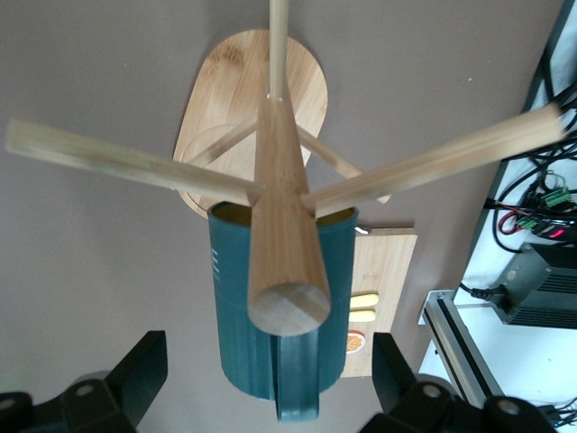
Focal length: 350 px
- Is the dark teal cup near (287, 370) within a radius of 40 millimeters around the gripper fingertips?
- yes
